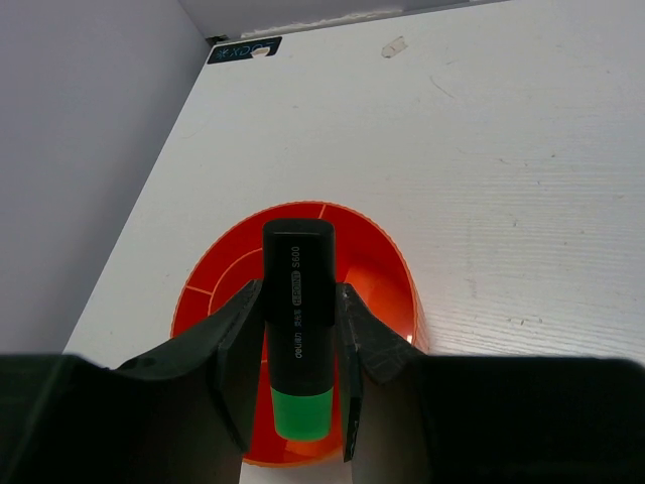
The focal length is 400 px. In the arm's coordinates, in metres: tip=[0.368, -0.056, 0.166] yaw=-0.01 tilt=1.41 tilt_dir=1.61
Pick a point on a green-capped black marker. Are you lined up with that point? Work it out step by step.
Green-capped black marker: at (298, 246)
Going straight down, the gripper lands at: (300, 290)
Offset right in the image ≈ 0.008 m
Offset up in the image ≈ 0.006 m
Image right, in the arm's axes = (cos(yaw), sin(yaw)) = (cos(-0.01), sin(-0.01)) = (1.000, -0.010)
Image up, in the arm's axes = (-sin(yaw), cos(yaw)) = (0.010, 1.000)
Move = offset right · image right + offset up · image up = 0.008 · (1.000, -0.010) + 0.006 · (0.010, 1.000) = (0.008, 0.006) m
New position = tip + move = (0.368, -0.056) + (0.008, 0.006) = (0.376, -0.050) m
Length of the move = √(0.008² + 0.006²) = 0.010 m
Lined up (within 0.02 m)? 0.010 < 0.02, so yes
